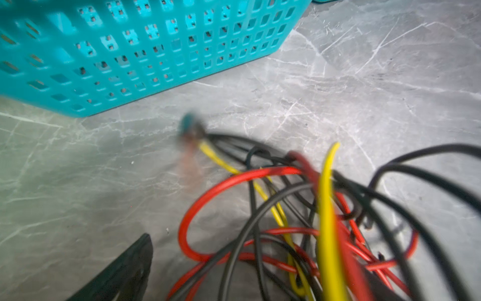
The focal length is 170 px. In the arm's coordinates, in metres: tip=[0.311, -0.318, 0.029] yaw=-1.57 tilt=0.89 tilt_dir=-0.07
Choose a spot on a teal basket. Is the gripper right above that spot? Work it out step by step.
Teal basket: at (89, 55)
Going straight down, the gripper lands at: (234, 241)
Gap right in the image ≈ -0.076 m
Gap up in the image ≈ 0.082 m
Image right, in the arm's axes = (cos(yaw), sin(yaw)) = (cos(-1.57), sin(-1.57)) = (0.001, -1.000)
Image up, in the arm's axes = (-sin(yaw), cos(yaw)) = (1.000, 0.001)
Move = gap right × image right + gap up × image up = -0.076 × (0.001, -1.000) + 0.082 × (1.000, 0.001) = (0.082, 0.076) m
Target = tip + move = (0.311, -0.318) + (0.082, 0.076) = (0.393, -0.242) m
Length of the move = √(0.082² + 0.076²) = 0.112 m
Lined up (within 0.02 m)? 0.112 ≥ 0.02, so no
